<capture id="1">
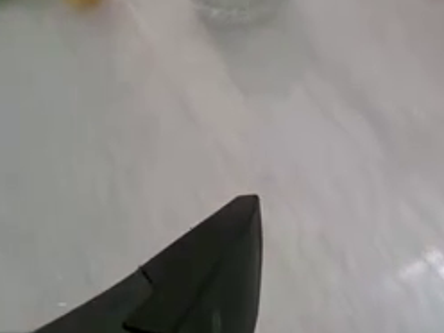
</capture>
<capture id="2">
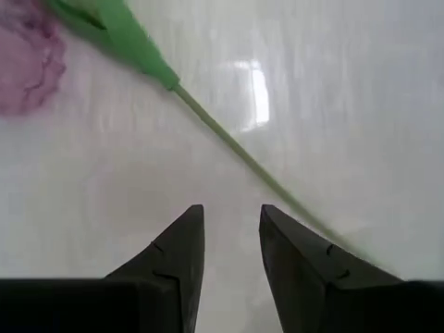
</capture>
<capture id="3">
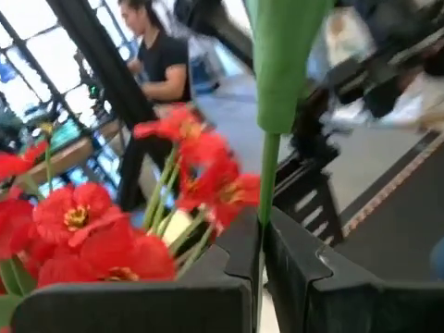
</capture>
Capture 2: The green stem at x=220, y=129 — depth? Somewhere near 16 cm.
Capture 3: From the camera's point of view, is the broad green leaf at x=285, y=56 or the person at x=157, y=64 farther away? Probably the person.
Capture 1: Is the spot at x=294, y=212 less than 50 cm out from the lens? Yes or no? Yes.
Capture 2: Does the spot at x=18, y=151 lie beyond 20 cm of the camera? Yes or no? No.
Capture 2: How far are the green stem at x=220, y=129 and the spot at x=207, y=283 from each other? I get 8 cm.
